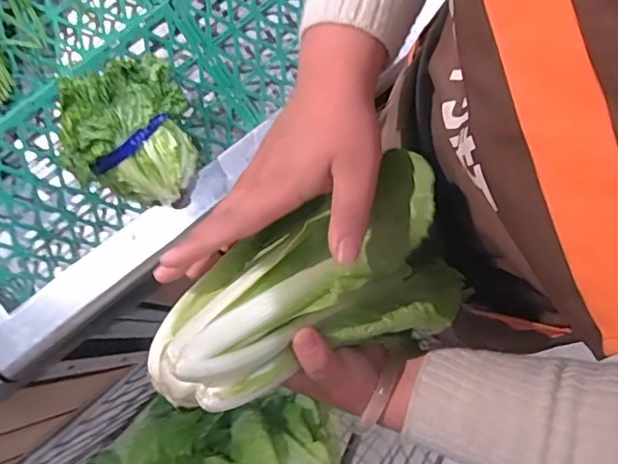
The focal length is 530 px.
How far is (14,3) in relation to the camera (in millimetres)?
667

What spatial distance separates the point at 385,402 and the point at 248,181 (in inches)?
7.95

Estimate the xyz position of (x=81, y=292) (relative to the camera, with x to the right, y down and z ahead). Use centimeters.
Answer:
(-27.8, 7.4, 64.7)

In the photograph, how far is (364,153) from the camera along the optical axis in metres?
0.32

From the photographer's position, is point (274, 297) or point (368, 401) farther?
point (368, 401)

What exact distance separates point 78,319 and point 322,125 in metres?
0.47

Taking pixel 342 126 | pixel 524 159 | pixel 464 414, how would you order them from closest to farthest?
pixel 524 159 → pixel 342 126 → pixel 464 414

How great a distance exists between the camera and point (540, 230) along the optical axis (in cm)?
26.8

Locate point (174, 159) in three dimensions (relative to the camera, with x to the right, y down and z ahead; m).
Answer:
(-0.152, -0.082, 0.598)

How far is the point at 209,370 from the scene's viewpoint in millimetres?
313

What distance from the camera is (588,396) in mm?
375

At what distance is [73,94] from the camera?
21.60 inches

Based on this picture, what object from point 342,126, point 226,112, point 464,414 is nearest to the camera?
point 342,126

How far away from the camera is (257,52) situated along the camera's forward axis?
0.72 meters

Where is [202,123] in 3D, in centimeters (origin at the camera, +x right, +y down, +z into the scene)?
(-14.3, -14.5, 70.9)

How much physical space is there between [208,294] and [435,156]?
0.20 m

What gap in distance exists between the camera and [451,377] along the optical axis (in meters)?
0.40

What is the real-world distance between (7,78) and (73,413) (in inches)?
34.55

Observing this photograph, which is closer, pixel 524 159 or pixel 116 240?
pixel 524 159

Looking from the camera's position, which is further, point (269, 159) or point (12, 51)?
point (12, 51)

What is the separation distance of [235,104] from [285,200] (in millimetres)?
429

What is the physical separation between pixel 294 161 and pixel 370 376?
7.10 inches

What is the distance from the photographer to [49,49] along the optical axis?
70.8 centimetres
